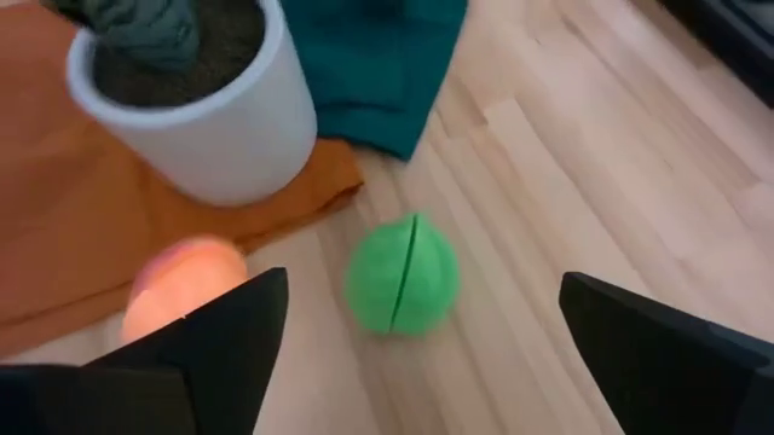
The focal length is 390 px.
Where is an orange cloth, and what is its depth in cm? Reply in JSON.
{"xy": [73, 230], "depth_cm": 21.1}
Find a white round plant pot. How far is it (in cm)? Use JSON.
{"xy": [198, 121], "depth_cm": 15.4}
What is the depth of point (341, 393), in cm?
17.6
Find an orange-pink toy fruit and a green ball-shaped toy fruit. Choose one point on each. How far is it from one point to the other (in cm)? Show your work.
Orange-pink toy fruit: at (182, 284), depth ≈ 15.3 cm
Green ball-shaped toy fruit: at (402, 274), depth ≈ 15.0 cm
Gap in the image plane ≈ 8.6 cm
Depth gap = 15.3 - 15.0 = 0.3 cm
Total distance = sqrt(gap in the image plane^2 + depth gap^2) = sqrt(8.6^2 + 0.3^2) = 8.6 cm
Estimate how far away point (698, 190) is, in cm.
21.0
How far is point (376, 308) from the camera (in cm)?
15.7
